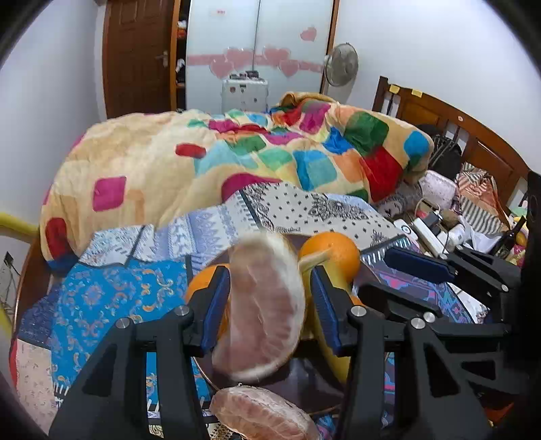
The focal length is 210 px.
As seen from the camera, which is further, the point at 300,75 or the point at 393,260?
the point at 300,75

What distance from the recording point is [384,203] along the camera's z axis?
1.931 ft

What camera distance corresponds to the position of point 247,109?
1439 millimetres

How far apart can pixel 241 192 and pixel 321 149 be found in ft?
1.12

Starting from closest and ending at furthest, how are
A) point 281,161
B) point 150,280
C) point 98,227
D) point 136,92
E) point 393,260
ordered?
1. point 393,260
2. point 150,280
3. point 98,227
4. point 281,161
5. point 136,92

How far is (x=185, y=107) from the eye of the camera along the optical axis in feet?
5.20

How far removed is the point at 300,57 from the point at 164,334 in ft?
7.26

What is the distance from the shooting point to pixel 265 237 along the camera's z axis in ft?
0.38

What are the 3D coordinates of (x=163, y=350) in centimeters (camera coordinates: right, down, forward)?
(-3.6, 4.4, 5.2)

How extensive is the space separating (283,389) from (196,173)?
0.41 meters

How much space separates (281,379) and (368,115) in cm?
73.2

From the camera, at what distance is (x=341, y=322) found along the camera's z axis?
0.07 meters

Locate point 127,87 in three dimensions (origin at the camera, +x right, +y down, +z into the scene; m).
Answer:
(-1.607, -1.457, 1.552)

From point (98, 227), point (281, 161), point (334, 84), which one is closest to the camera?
point (98, 227)

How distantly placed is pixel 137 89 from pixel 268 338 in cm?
260.0

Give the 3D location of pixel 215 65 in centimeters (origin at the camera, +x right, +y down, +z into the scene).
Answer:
(-49.0, -133.7, 141.1)

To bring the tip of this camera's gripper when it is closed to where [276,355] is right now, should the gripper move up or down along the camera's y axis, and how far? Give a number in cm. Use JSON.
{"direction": "down", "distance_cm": 5.1}

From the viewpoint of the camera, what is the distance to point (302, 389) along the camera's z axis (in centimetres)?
12.3

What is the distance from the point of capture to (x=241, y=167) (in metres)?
0.40

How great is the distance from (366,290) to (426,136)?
64.2 cm

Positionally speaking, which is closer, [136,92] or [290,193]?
[290,193]

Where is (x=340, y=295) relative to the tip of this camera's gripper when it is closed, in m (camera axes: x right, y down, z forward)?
(0.032, 0.001, -0.043)

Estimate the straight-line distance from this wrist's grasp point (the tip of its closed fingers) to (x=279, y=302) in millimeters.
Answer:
23

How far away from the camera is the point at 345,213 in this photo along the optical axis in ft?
1.05

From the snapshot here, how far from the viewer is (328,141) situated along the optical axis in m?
0.69

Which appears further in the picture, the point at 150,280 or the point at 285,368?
the point at 150,280

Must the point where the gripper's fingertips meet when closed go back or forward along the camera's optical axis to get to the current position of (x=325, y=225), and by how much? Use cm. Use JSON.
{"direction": "forward", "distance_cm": 15.7}
